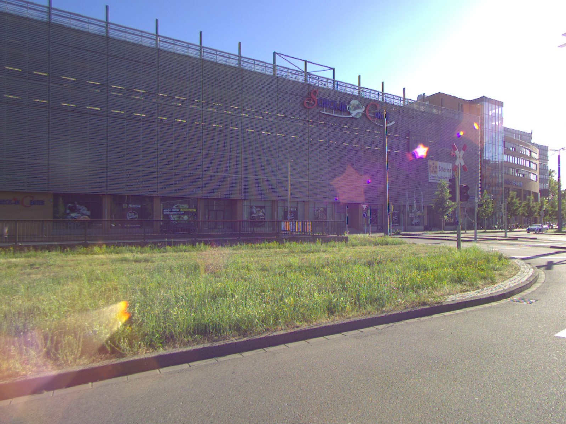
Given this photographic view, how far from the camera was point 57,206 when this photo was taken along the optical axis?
38935mm

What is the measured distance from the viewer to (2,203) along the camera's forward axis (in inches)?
1438

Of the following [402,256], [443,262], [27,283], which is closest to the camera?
[27,283]

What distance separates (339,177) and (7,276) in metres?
50.7

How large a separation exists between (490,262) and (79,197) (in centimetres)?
4130

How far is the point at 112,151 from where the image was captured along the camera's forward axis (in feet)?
133

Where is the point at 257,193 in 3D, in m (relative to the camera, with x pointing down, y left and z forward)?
(-2.46, 3.51, 48.91)

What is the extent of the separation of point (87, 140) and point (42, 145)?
160 inches

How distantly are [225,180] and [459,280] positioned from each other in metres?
40.8

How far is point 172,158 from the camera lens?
43.6m

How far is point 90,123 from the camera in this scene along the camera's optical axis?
39.9 metres

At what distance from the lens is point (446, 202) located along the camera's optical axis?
53.8m

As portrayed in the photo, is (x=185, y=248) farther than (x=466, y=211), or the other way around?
(x=466, y=211)

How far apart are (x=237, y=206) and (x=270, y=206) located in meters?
4.98

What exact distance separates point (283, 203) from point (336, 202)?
38.4ft

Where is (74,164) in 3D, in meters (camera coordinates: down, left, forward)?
(-4.90, 22.52, 38.93)

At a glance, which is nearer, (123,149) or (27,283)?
(27,283)

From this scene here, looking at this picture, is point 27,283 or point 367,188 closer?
point 27,283

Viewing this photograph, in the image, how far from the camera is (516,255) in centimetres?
1309

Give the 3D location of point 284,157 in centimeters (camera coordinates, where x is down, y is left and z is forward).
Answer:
(-770, -29, 5102)

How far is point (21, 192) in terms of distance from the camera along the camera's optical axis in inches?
1466

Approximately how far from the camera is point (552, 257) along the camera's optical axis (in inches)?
516

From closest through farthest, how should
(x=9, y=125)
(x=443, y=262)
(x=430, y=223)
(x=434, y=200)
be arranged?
(x=443, y=262) < (x=9, y=125) < (x=434, y=200) < (x=430, y=223)
